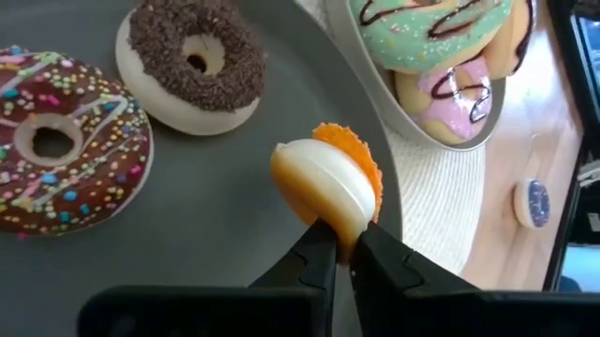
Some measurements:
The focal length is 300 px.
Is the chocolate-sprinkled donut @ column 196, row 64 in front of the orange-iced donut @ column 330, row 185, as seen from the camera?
no
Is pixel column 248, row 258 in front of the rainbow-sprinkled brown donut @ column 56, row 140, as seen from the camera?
no
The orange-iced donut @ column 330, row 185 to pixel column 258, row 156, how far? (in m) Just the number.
0.059
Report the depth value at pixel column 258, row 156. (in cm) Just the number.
14.3
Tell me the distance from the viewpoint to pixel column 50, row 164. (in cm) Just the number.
7.9
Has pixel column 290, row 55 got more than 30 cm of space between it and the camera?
no
